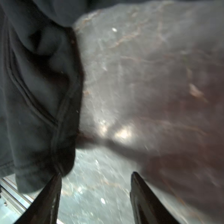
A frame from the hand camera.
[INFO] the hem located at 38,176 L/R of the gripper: Left.
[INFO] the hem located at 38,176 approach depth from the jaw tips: 0.6 centimetres.
